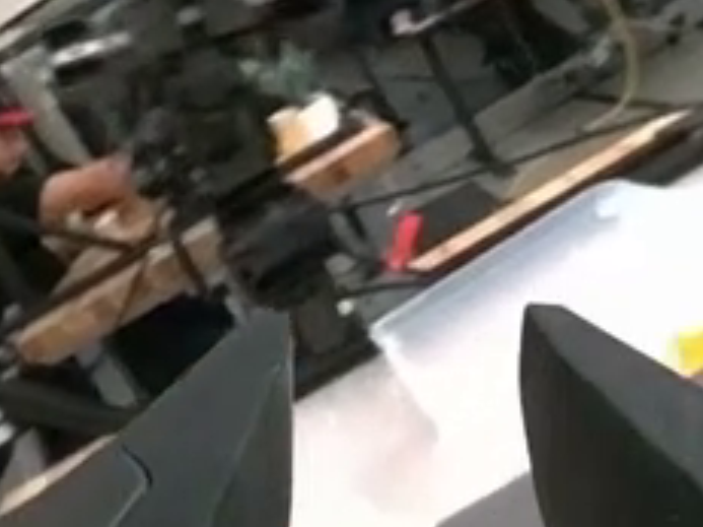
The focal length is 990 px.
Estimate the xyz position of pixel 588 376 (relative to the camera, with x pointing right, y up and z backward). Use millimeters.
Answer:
(22, -10, -94)

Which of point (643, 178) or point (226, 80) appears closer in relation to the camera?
point (226, 80)

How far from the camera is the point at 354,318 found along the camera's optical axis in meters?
0.773

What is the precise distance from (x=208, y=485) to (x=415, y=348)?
55.4 cm

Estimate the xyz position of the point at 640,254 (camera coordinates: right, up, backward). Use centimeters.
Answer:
(16.5, 0.6, -57.3)

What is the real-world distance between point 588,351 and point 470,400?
1.598ft

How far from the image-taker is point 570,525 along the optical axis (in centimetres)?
10.3

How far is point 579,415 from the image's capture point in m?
0.097

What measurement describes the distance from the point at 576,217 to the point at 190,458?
57.6 centimetres

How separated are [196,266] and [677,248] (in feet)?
4.244

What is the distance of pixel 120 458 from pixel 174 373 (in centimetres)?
185.6

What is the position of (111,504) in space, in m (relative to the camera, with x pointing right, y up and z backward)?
(-0.016, -0.016, -0.067)

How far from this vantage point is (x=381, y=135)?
1761 millimetres

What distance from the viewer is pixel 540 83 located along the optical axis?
424.5 cm

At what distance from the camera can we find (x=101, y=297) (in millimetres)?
1772

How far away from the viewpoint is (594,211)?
626mm

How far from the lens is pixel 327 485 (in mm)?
612

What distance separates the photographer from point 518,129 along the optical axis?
4220mm

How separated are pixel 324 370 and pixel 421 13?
3.528m
